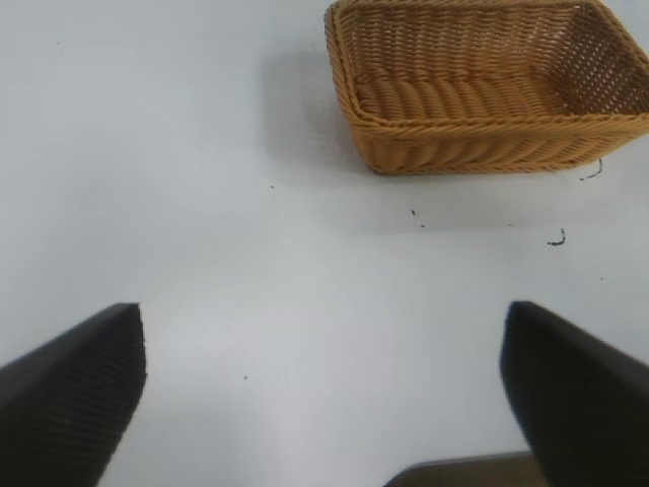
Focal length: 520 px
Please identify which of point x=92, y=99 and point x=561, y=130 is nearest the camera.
point x=561, y=130
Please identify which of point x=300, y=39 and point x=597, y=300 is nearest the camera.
point x=597, y=300
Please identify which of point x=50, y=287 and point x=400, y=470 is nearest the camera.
point x=400, y=470
